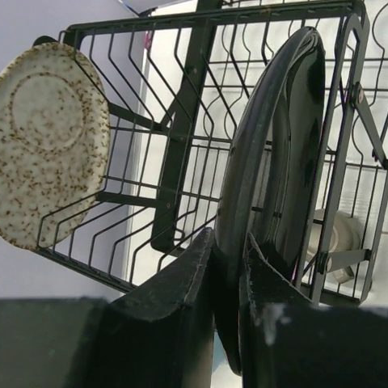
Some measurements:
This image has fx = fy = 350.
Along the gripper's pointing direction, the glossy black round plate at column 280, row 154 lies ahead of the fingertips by 3.7 cm.
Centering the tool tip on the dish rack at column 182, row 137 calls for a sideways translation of 8.0 cm to the left.
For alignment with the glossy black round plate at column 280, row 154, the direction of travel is right.
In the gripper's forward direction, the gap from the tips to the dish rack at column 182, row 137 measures 29.6 cm.
